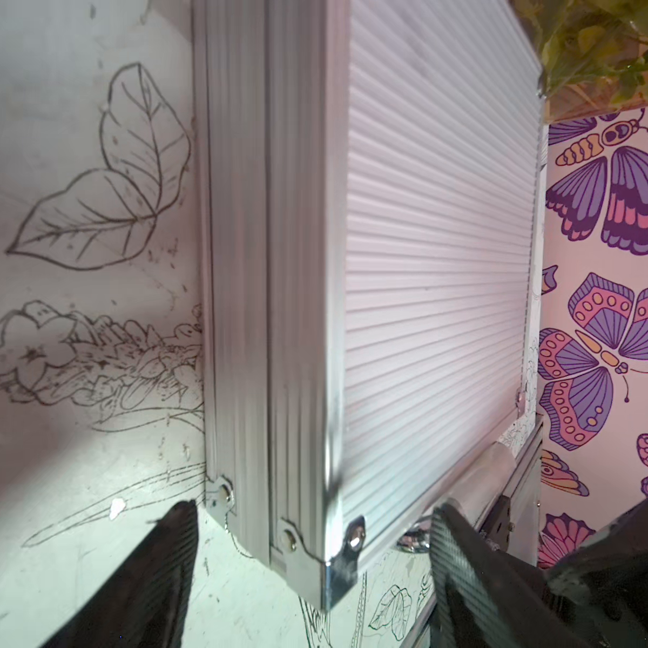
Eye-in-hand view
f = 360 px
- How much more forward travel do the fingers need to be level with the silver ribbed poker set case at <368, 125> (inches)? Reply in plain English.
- The silver ribbed poker set case at <368, 125> lies ahead of the gripper tips, along the gripper axis, by 1.5 in.
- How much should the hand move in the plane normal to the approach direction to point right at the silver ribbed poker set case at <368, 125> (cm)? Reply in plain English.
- Aligning the claw with the silver ribbed poker set case at <368, 125> in the tool frame takes 1.2 cm right and 8.7 cm up.
